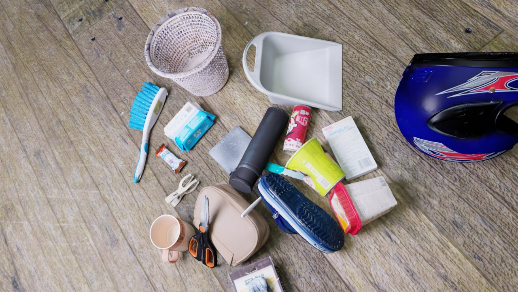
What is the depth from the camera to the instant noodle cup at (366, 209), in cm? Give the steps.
Edge pixels: (334, 214), (388, 185)
Physical span across the line of sight ~ 14.5 cm
Span in the image = sqrt((388 - 334)**2 + (214 - 185)**2) = 61 px
Focal length ~ 370 px
Depth = focal length * physical span / span in the image = 370 * 14.5 / 61 = 88.0 cm
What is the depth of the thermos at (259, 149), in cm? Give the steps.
Edge pixels: (282, 109), (236, 190)
Physical span across the line of sight ~ 24.5 cm
Span in the image = sqrt((282 - 236)**2 + (190 - 109)**2) = 93 px
Depth = focal length * physical span / span in the image = 370 * 24.5 / 93 = 97.5 cm
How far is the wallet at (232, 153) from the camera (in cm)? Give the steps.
Edge pixels: (217, 163), (248, 134)
Physical span across the line of sight ~ 12.0 cm
Span in the image = sqrt((248 - 217)**2 + (163 - 134)**2) = 42 px
Depth = focal length * physical span / span in the image = 370 * 12.0 / 42 = 105.7 cm
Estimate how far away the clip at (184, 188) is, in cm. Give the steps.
Edge pixels: (193, 176), (167, 203)
Physical span across the line of sight ~ 10.5 cm
Span in the image = sqrt((193 - 167)**2 + (203 - 176)**2) = 37 px
Depth = focal length * physical span / span in the image = 370 * 10.5 / 37 = 105.0 cm
